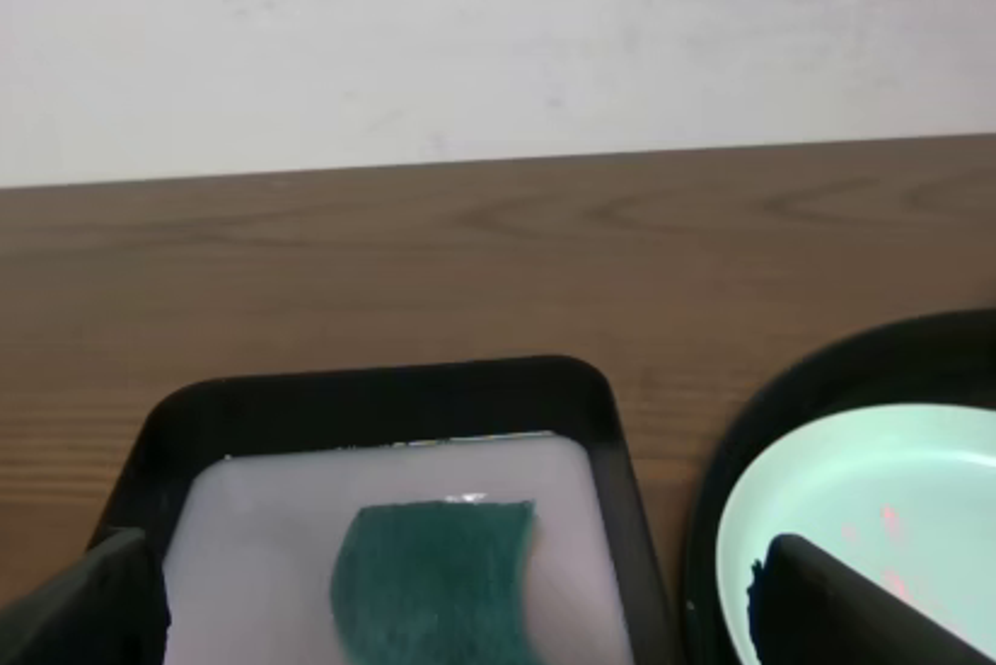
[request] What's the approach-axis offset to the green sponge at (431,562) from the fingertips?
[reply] 0.124 m
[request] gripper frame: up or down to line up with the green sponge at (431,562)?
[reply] down
